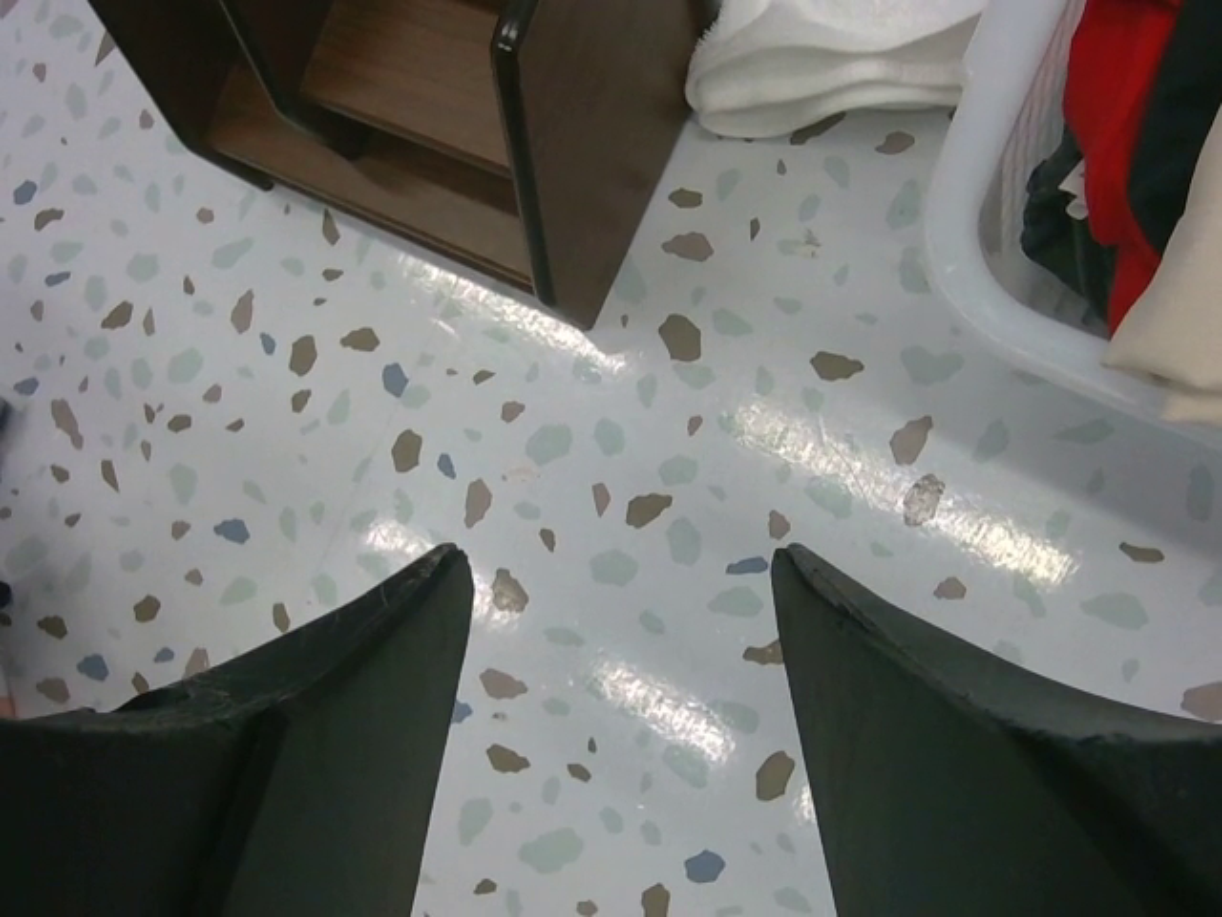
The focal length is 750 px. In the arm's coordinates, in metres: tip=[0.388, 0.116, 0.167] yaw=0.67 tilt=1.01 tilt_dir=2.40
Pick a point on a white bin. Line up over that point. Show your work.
White bin: pixel (1007, 125)
Spot straight below the gripper: (715, 558)
Gap right in the picture ≈ 0.087 m
Gap up in the picture ≈ 0.107 m
Picture right, in the arm's axes = (cos(yaw), sin(yaw)) = (cos(0.67), sin(0.67)) = (0.784, 0.621)
Picture up, in the arm's axes = (-sin(yaw), cos(yaw)) = (-0.621, 0.784)
Move = gap right · picture right + gap up · picture up = 0.087 · (0.784, 0.621) + 0.107 · (-0.621, 0.784) = (0.002, 0.138) m
Goal = tip + move = (0.388, 0.116) + (0.002, 0.138) = (0.390, 0.254) m
Distance to move = √(0.002² + 0.138²) = 0.138 m
Lined up to begin with (within 0.02 m)? 0.138 ≥ 0.02, so no
